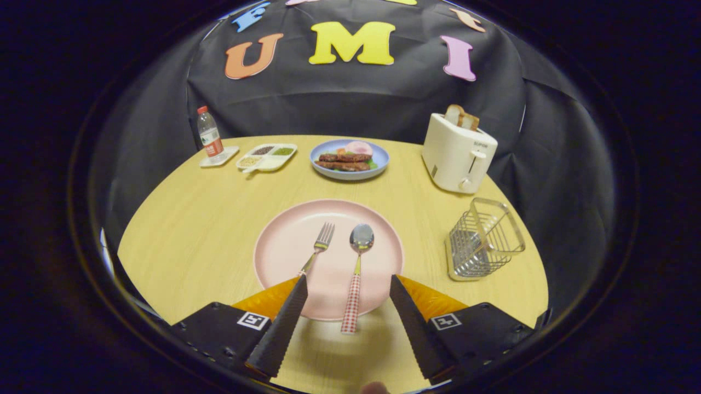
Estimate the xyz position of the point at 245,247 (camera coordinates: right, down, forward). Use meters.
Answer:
(-0.176, 0.085, 0.232)

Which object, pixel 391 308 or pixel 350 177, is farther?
pixel 350 177

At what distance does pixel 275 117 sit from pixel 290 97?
0.125 m

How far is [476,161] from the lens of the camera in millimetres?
301

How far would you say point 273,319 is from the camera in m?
0.068

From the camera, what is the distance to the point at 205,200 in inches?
12.04

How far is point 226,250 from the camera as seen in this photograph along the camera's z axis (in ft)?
0.718

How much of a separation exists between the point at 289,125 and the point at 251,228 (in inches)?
23.69

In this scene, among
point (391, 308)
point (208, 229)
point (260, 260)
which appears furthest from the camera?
point (208, 229)

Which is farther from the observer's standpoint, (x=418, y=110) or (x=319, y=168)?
(x=418, y=110)

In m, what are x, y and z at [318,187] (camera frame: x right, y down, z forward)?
(-0.078, -0.032, 0.366)

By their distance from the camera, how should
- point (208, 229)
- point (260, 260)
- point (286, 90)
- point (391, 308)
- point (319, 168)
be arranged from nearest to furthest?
point (391, 308) → point (260, 260) → point (208, 229) → point (319, 168) → point (286, 90)

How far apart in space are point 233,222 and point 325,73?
69.0cm

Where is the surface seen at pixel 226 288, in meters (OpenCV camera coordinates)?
(-0.184, 0.143, 0.167)

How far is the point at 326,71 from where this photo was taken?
1.672ft

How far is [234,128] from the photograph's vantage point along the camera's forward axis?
2.136 feet

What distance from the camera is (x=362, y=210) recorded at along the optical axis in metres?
0.282

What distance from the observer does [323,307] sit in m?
0.165

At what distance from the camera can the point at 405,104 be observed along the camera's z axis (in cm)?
59.4

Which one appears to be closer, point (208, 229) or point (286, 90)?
point (208, 229)

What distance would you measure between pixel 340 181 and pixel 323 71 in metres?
0.570

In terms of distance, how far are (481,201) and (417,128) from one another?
59.0cm
